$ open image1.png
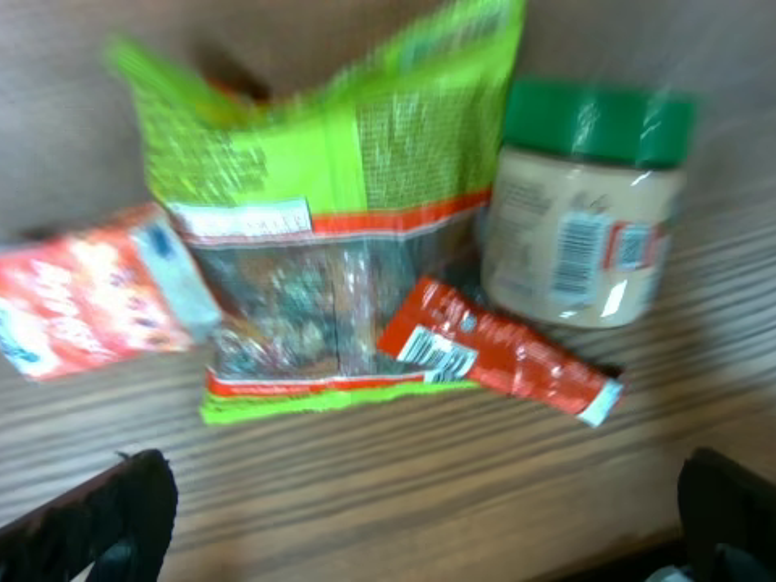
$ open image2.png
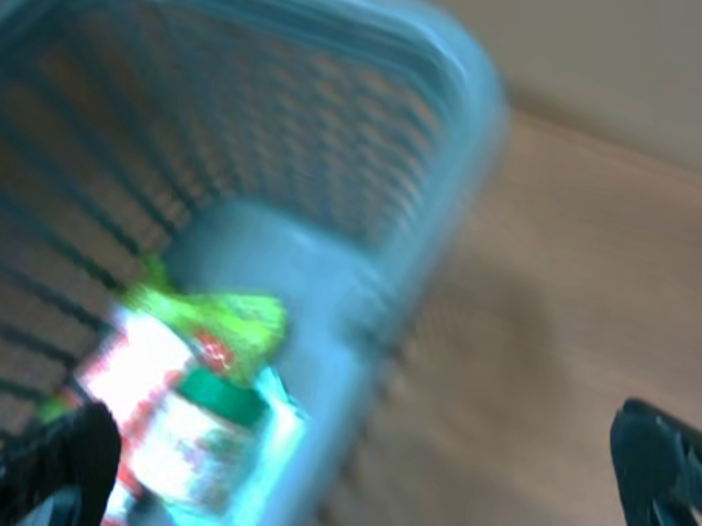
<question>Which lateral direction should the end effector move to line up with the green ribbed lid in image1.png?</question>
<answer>right</answer>
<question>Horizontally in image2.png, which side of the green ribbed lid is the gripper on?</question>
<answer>right</answer>
